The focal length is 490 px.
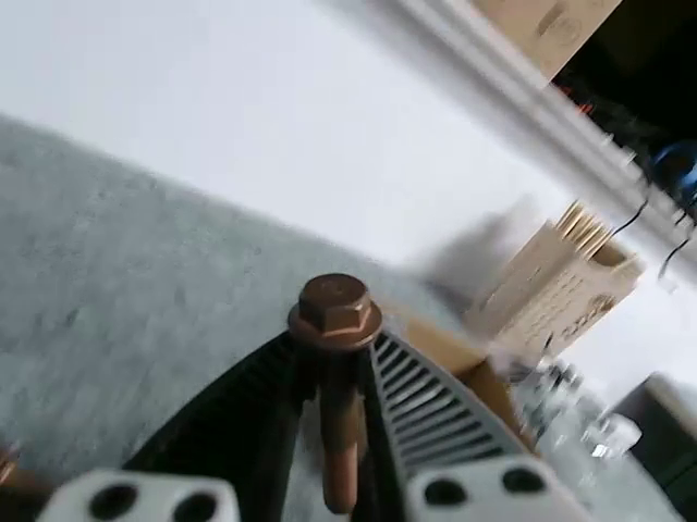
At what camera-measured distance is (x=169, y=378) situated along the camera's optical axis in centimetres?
27.6

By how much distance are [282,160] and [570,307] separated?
398 mm

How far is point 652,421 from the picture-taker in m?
1.071

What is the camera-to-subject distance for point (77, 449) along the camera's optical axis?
0.216m

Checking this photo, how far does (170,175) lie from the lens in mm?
452

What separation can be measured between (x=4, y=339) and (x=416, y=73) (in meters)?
0.400

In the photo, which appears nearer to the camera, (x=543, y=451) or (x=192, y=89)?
(x=192, y=89)

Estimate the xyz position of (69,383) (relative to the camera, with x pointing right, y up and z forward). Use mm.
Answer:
(-135, -59, 238)

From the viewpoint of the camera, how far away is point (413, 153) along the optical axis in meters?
0.534

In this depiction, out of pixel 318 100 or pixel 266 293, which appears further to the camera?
pixel 318 100

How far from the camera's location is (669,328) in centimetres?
95.0

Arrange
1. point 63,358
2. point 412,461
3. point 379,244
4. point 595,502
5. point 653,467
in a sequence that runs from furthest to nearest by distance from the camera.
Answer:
point 653,467 → point 379,244 → point 595,502 → point 63,358 → point 412,461

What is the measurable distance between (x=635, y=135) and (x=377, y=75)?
1.719ft

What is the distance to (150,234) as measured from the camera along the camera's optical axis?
0.371 metres

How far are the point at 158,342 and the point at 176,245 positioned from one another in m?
0.110

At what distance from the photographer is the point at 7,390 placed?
217mm

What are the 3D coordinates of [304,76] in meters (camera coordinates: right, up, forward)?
(-0.040, 0.166, 0.441)

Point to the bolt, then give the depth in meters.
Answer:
(335, 327), 0.114 meters
